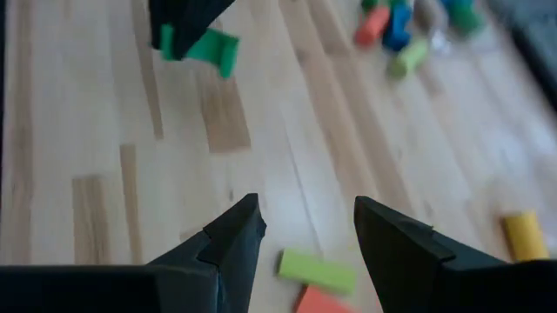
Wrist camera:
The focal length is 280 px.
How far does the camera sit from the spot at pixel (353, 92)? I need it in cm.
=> Approx. 37.4 cm.
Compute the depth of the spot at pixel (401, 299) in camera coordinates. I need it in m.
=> Approx. 0.072 m.
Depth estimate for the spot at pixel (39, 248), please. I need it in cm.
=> Approx. 23.9 cm.
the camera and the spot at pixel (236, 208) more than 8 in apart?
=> No.
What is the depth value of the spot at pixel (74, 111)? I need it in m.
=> Approx. 0.287 m.
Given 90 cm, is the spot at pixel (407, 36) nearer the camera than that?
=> Yes.
